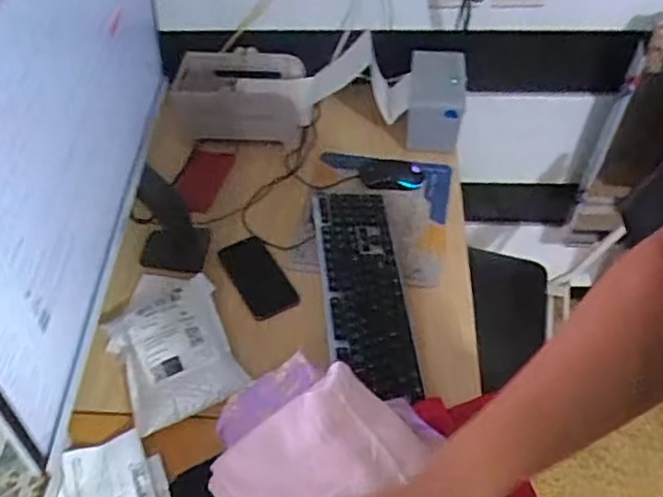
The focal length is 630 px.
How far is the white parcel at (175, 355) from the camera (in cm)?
86.9
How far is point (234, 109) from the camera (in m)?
1.148
